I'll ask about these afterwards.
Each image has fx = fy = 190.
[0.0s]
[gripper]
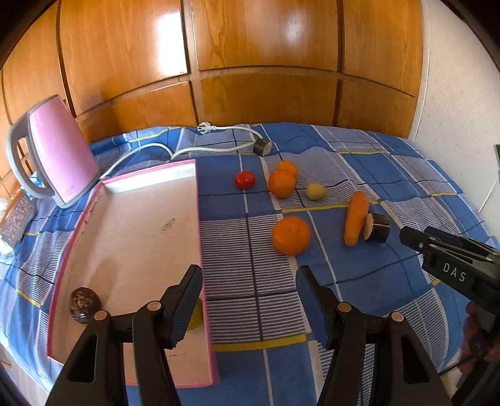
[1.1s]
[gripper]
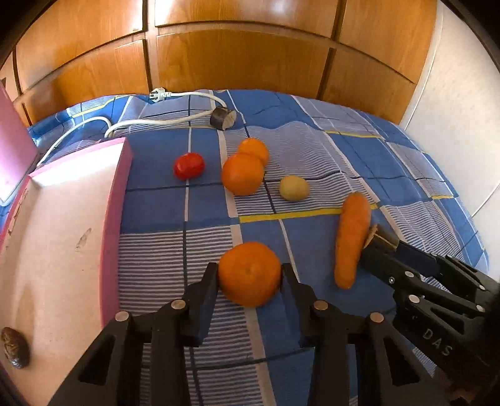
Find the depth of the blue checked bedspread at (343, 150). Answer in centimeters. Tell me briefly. 24.7 centimetres or so.
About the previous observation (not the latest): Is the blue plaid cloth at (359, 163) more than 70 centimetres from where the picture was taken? no
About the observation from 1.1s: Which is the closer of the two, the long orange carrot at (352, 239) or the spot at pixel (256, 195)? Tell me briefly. The long orange carrot at (352, 239), I think.
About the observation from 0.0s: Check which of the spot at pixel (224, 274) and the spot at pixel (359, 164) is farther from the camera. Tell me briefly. Probably the spot at pixel (359, 164).
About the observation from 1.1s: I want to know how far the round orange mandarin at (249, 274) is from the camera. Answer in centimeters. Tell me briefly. 10.3 centimetres from the camera.
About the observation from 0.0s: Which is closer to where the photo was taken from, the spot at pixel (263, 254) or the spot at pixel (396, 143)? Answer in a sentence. That would be the spot at pixel (263, 254).
